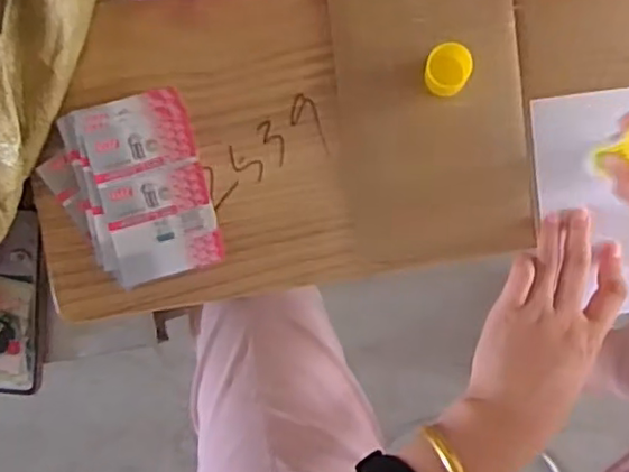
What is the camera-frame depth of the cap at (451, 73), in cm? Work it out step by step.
Edge pixels: (448, 41), (448, 97)
True span parallel to the image plane ≈ 3.9 cm
Apparent span = 97 − 41 = 56 px
Focal length ≈ 700 px
Depth = focal length × true span / apparent span = 700 × 3.9 / 56 = 48.8 cm
